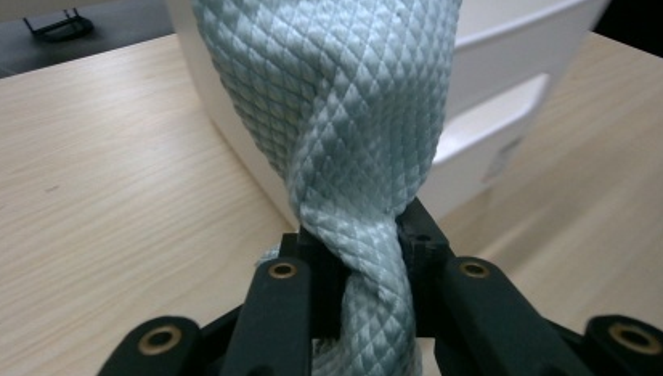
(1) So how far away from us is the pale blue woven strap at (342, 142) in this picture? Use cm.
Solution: 6.9
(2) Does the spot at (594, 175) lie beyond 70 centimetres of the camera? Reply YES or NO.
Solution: NO
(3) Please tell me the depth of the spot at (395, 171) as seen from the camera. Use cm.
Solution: 7.9
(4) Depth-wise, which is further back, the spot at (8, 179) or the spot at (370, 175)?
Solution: spot at (8, 179)
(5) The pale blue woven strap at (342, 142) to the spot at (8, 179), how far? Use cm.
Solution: 32.3
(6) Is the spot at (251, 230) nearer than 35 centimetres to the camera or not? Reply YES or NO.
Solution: YES
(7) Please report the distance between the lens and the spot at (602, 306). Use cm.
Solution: 21.1
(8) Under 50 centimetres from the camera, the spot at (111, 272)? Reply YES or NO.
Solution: YES
